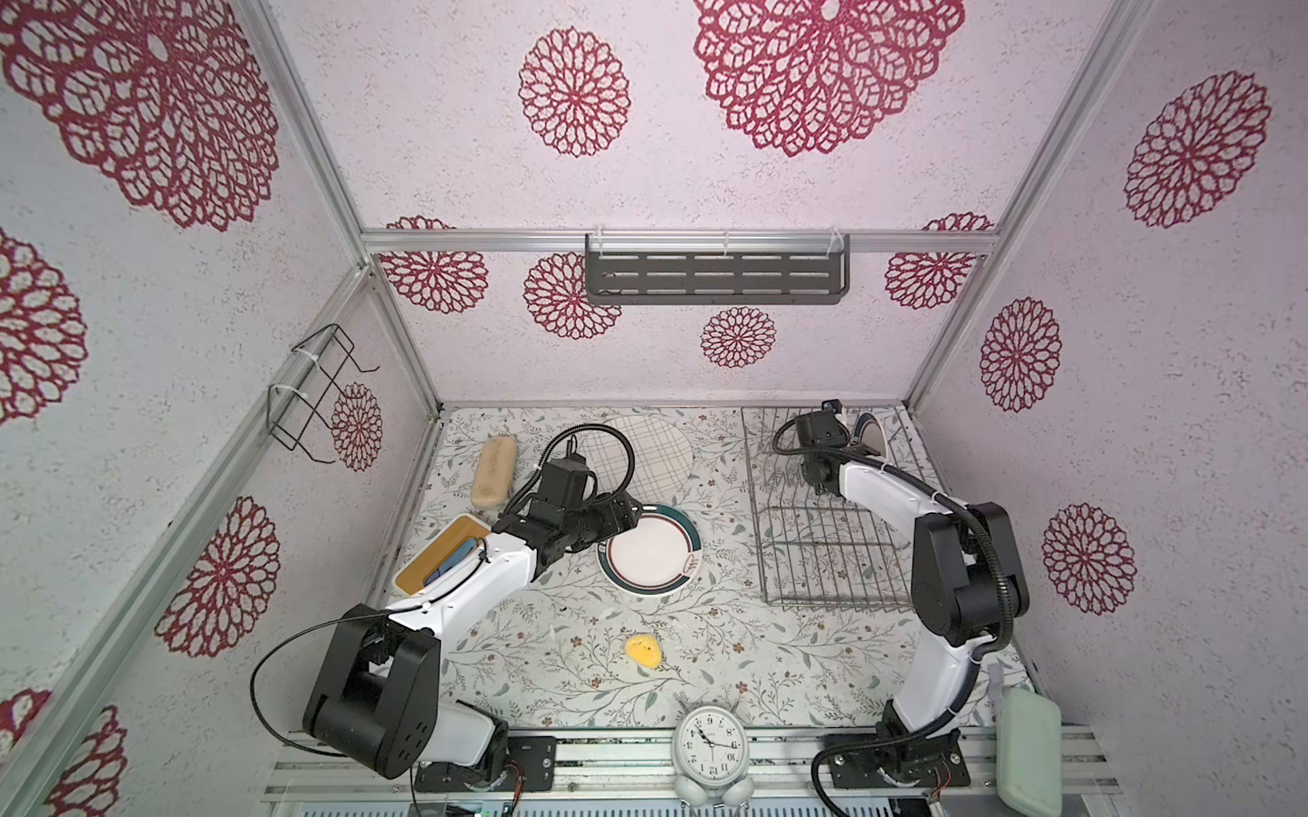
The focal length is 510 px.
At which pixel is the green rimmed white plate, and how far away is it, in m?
(644, 577), 0.936 m
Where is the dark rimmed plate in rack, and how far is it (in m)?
(868, 425), 1.048 m
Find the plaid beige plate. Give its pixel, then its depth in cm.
(663, 459), 112.3 cm
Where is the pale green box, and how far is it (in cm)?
(1029, 737), 75.6 cm
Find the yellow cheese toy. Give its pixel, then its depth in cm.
(644, 648), 84.4 cm
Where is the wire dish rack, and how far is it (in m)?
(815, 549), 0.978 m
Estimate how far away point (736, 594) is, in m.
0.935
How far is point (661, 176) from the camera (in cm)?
87.2
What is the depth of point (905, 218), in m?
0.930
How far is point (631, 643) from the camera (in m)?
0.853
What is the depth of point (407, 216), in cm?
91.6
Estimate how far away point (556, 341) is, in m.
1.140
